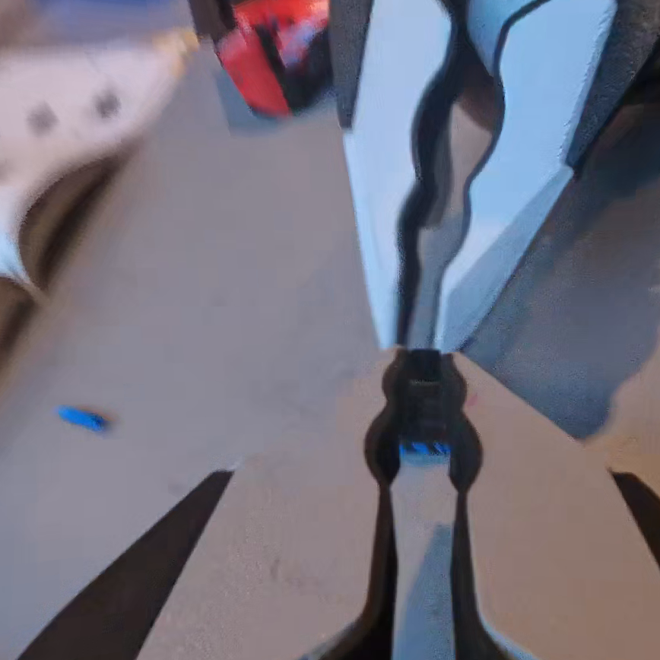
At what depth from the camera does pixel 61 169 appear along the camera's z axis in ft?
1.203

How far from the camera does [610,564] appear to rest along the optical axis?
7.1 cm

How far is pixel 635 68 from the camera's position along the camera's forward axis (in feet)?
0.488

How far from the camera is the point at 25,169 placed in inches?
14.87

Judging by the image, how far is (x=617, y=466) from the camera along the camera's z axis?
0.578 feet

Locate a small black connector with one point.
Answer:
(423, 388)

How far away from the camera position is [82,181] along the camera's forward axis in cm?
37.8
